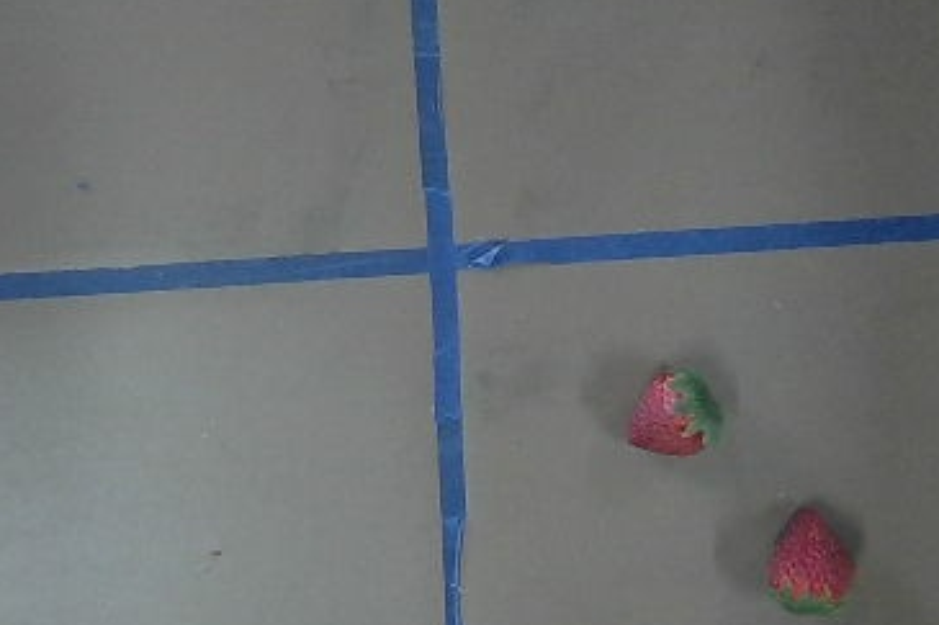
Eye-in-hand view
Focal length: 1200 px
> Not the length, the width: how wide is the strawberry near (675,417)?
3.2 cm
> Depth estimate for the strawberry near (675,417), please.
43.4 cm
